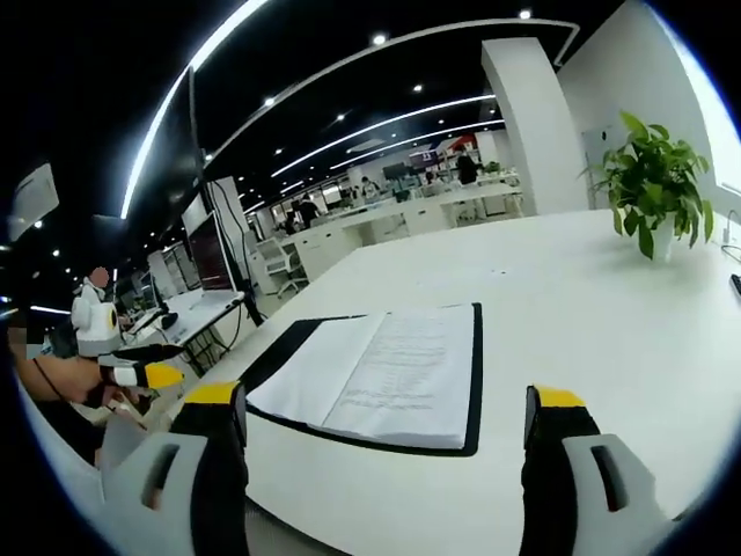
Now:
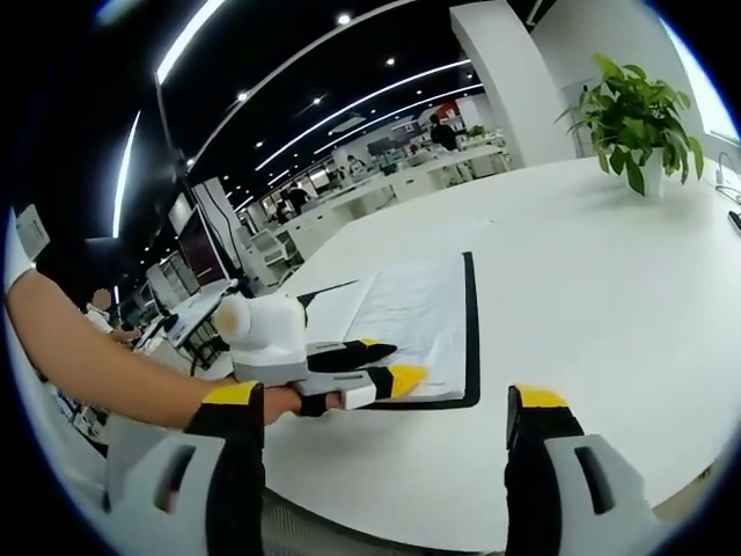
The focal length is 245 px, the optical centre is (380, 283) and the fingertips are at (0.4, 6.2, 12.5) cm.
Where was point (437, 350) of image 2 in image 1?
[440, 400]
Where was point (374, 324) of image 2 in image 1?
[381, 366]
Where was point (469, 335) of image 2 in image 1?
[472, 388]
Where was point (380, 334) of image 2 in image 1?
[386, 376]
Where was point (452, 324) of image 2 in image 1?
[457, 376]
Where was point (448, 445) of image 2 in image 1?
[444, 487]
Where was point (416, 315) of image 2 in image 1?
[423, 363]
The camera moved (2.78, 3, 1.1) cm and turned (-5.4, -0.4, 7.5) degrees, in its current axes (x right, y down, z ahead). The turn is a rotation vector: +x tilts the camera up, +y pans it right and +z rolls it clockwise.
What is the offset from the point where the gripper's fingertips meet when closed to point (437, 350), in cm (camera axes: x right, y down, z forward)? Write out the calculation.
In image 1: (440, 400)
Lens distortion: too large to triangulate
Depth by eye ≈ 27.0 cm
Right of the camera ≈ 6.5 cm
Down from the camera ≈ 7.8 cm
From the fingertips = (right, down, depth) - fingertips = (6.5, 7.8, 27.0) - (0.4, 6.2, 12.5) = (6.1, 1.6, 14.5) cm
Between the fingers? no
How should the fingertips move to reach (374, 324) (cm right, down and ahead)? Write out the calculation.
In image 1: (381, 366)
Lens distortion: small
Corrected for the turn = (381, 366) rotated by (5.4, 0.4, -7.5) degrees = (392, 340)
Parallax in x = 392 - 374 = 18 px
Pixels from centre = 392 - 380 = 12 px
Depth = (focal length × move right - pixels from centre × move ahead) / parallax = (245 × 2.78 - 12 × 1.1) / 18 = (681.1 - 13.2) / 18 = 667.9 / 18 = 37.1 cm
Right of the camera ≈ -0.9 cm
Down from the camera ≈ 6.4 cm
From the fingertips = (right, down, depth) - fingertips = (-0.9, 6.4, 37.1) - (0.4, 6.2, 12.5) = (-1.3, 0.2, 24.6) cm
Between the fingers? no
